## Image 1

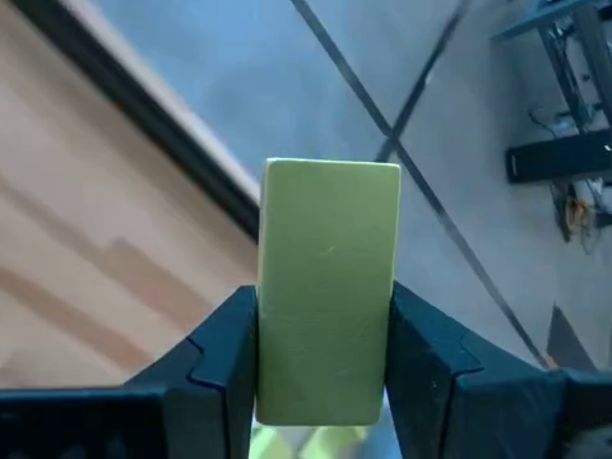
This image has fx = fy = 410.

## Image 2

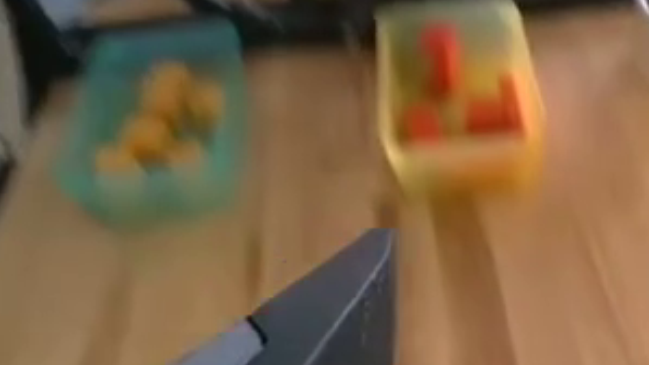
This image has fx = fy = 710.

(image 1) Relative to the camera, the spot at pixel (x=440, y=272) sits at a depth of 216 centimetres.
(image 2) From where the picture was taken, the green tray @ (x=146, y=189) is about 58 centimetres away.
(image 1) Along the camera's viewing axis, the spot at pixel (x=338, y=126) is 172 centimetres out.
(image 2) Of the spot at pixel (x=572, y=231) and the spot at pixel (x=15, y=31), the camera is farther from the spot at pixel (x=15, y=31).
